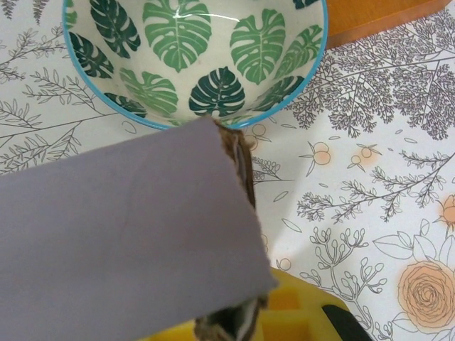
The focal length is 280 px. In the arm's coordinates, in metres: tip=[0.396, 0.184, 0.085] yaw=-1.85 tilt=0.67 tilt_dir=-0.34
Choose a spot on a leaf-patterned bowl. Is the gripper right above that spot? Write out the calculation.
Leaf-patterned bowl: at (195, 56)
Spot straight below the gripper: (226, 258)
Offset right in the picture ≈ -0.019 m
Offset up in the picture ≈ 0.123 m
Picture right, in the arm's axes = (cos(yaw), sin(yaw)) = (cos(-1.85), sin(-1.85)) = (-0.276, -0.961)
Picture up, in the arm's axes = (-sin(yaw), cos(yaw)) = (0.961, -0.276)
Move = offset right * picture right + offset up * picture up = -0.019 * (-0.276, -0.961) + 0.123 * (0.961, -0.276) = (0.123, -0.016) m
Target = tip + move = (0.396, 0.184) + (0.123, -0.016) = (0.519, 0.168) m
Length of the move = sqrt(0.123^2 + (-0.016)^2) = 0.124 m
Lined up (within 0.02 m)? 0.124 >= 0.02, so no
